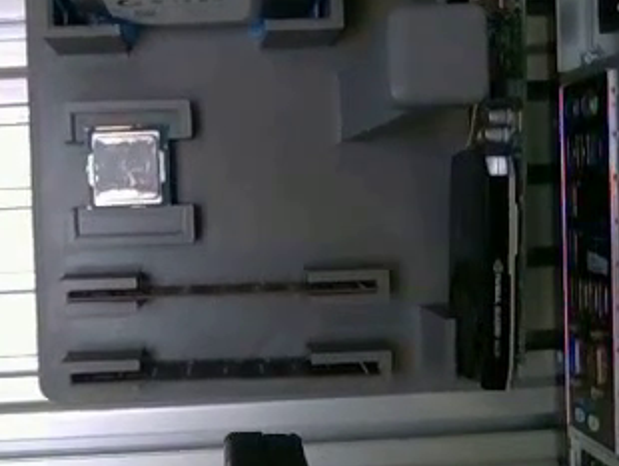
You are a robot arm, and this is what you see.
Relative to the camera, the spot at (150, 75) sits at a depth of 35.4 centimetres.
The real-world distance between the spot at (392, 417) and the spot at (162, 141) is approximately 16.8 centimetres.
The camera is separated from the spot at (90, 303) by 34.1 centimetres.
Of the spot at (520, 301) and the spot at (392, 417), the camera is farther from the spot at (392, 417).
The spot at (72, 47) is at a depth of 33.3 centimetres.
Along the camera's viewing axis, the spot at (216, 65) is 35.8 centimetres out.
